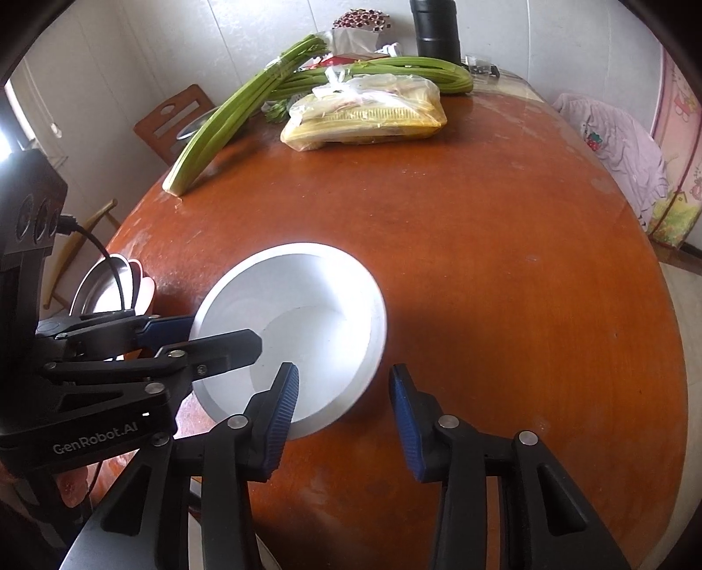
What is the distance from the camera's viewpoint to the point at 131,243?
32.9 centimetres

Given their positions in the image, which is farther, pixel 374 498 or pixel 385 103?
pixel 385 103

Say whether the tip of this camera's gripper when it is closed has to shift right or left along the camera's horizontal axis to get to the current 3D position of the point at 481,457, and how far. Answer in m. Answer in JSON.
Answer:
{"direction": "right", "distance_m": 0.036}

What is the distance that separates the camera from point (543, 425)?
118 millimetres

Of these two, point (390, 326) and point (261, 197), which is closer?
point (390, 326)

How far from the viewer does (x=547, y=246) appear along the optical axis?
18.0 centimetres

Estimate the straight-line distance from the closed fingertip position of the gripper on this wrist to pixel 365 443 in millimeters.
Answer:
47

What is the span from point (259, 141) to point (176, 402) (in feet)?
1.47

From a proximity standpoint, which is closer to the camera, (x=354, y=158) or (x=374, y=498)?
(x=374, y=498)

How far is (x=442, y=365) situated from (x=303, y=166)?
0.909ft

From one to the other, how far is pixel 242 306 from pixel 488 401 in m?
0.16

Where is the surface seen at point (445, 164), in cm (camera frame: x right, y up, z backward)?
(10.9, 14.9, -25.7)

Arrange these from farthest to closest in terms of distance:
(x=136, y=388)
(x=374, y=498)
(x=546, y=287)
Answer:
(x=546, y=287), (x=374, y=498), (x=136, y=388)

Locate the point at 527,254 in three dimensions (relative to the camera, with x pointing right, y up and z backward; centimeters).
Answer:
(14.5, 3.7, -18.0)

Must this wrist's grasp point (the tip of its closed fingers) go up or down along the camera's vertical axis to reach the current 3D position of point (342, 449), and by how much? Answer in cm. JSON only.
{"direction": "down", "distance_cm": 4.9}

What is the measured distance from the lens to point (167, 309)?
0.746ft

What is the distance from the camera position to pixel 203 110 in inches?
35.20

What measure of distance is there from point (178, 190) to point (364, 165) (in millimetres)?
293

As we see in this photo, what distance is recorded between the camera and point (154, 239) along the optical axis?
1.017 ft

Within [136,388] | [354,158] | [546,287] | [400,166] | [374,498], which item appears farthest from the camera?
[354,158]

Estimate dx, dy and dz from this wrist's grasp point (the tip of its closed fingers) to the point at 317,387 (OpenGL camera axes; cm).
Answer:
(-1.7, -1.2, -1.5)

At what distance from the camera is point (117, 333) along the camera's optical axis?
110 millimetres

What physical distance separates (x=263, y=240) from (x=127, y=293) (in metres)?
0.16

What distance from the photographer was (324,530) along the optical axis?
0.11 metres

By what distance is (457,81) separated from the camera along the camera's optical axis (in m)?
0.35

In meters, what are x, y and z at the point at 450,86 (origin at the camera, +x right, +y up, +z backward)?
(0.194, 0.398, -0.357)
